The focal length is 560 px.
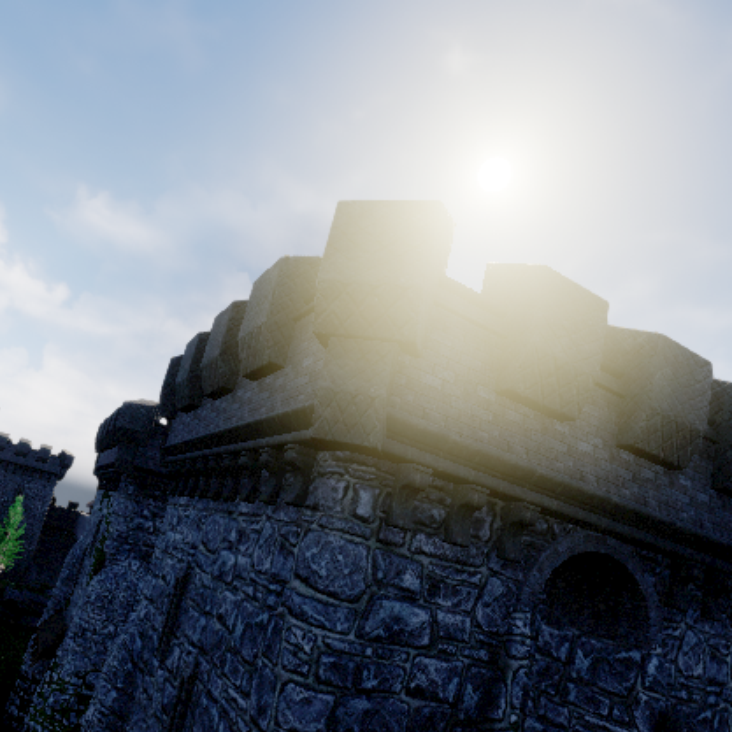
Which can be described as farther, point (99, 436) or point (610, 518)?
point (99, 436)

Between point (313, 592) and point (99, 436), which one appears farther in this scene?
point (99, 436)

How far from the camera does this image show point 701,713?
10.1 metres

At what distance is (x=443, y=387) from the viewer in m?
7.64

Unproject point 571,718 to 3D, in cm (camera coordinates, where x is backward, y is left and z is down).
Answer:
(-1003, -373, 644)

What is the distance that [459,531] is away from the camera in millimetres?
7769

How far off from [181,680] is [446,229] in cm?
858

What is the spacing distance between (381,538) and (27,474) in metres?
71.1

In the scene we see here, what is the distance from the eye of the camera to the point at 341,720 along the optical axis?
6.48 m

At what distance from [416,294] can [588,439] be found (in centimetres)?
391

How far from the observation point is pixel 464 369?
25.9ft

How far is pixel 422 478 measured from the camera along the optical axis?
24.1 feet

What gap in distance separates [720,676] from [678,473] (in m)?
4.12

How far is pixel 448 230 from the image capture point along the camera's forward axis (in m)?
8.11

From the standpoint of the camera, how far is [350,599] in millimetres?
6861

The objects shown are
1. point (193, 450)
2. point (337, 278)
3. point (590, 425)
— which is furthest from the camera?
point (193, 450)

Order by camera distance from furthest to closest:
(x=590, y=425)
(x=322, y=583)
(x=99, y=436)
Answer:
1. (x=99, y=436)
2. (x=590, y=425)
3. (x=322, y=583)

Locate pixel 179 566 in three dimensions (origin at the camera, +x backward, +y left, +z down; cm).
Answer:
(-1185, 422, 452)

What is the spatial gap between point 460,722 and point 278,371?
19.2ft

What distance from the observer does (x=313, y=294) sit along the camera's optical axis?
9107 mm

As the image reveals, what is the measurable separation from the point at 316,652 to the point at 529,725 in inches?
257

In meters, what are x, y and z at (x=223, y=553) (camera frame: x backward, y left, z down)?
(-9.76, 2.63, 3.45)

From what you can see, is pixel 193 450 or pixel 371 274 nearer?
pixel 371 274
